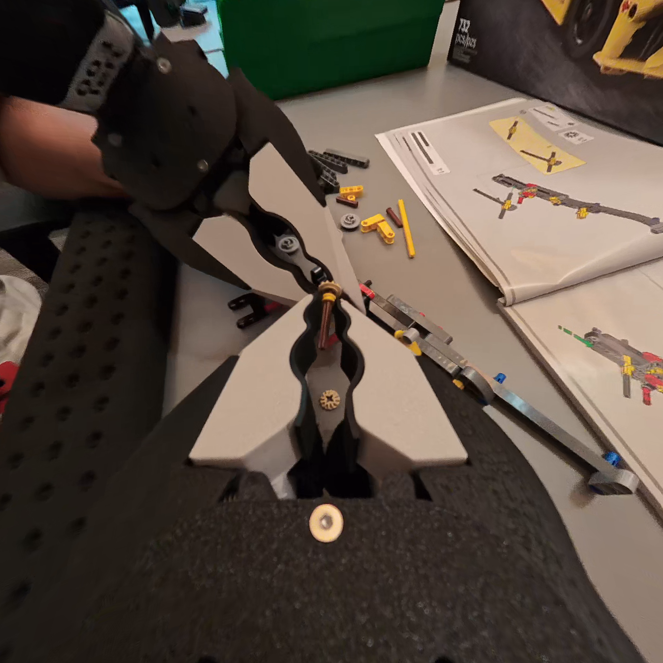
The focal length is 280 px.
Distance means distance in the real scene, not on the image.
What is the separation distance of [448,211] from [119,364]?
287 millimetres

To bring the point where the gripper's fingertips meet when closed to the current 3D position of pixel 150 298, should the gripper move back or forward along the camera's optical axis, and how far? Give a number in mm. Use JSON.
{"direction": "forward", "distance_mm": 63}

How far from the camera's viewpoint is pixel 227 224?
0.149 m

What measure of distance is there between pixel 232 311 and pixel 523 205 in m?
0.265

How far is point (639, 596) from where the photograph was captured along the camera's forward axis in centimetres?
12.5

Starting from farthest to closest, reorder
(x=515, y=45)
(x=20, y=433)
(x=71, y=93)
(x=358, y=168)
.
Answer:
(x=515, y=45) → (x=358, y=168) → (x=20, y=433) → (x=71, y=93)

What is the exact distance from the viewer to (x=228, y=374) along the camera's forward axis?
8.7 centimetres

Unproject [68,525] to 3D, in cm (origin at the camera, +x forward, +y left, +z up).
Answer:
(14.1, 13.4, -9.9)

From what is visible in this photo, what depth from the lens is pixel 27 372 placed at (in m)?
0.188

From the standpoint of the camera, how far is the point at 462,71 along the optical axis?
1.276 feet

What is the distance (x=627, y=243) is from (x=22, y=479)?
408 mm

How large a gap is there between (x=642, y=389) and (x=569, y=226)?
128 millimetres

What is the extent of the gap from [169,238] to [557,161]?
1.143 ft

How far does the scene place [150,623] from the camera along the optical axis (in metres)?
0.039

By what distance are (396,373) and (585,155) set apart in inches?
13.28

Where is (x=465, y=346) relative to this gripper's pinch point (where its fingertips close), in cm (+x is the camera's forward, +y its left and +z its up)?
(4.0, -9.3, -2.6)

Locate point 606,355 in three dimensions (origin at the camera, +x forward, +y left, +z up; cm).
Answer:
(17.6, -17.4, -1.5)

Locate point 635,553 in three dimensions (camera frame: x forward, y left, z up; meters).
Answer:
(0.133, -0.145, -0.106)

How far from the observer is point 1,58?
7.5 centimetres

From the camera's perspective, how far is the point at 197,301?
232 millimetres

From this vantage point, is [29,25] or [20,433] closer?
[29,25]

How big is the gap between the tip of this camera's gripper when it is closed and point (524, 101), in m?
0.396

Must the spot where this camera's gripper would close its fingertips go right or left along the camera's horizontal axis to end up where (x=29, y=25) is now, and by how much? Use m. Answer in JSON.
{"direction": "left", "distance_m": 0.080}

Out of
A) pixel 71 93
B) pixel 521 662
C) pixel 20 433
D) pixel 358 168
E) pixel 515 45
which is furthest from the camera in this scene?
pixel 515 45

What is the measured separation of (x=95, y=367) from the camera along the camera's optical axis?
0.184 m

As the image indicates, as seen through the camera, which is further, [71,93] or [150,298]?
[150,298]

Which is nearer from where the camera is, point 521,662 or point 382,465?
point 521,662
